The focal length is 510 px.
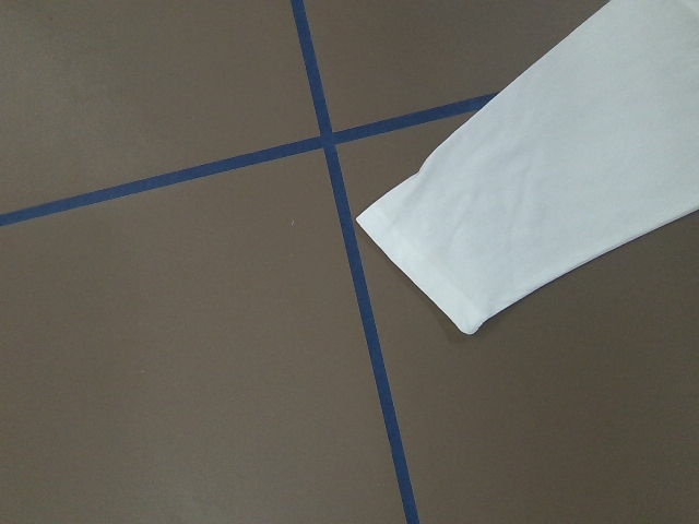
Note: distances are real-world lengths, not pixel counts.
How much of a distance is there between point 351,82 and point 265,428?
0.288 m

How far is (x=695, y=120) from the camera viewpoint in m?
0.385

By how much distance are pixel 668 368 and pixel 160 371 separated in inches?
15.81

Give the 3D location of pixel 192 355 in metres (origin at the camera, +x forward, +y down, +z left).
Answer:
(0.417, 0.074, 0.129)

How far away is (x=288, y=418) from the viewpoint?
0.410 m

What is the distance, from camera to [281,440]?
1.348 ft

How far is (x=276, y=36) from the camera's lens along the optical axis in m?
0.412

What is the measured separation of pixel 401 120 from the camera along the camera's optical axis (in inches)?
15.92

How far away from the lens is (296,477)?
409 mm

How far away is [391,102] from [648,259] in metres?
0.232

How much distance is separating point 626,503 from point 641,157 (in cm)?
26.6

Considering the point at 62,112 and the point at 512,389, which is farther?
the point at 62,112

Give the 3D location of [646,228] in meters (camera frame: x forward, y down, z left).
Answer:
(0.388, -0.028, -0.226)

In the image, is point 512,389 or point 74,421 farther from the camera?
point 74,421

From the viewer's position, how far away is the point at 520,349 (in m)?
0.396

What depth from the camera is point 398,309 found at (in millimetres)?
404

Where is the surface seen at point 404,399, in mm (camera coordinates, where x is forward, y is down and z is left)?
(403, 106, -43)

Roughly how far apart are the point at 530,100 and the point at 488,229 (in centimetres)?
10.5

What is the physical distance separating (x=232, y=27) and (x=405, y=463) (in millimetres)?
379

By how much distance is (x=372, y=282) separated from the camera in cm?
40.6

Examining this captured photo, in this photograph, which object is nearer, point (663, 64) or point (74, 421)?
point (663, 64)
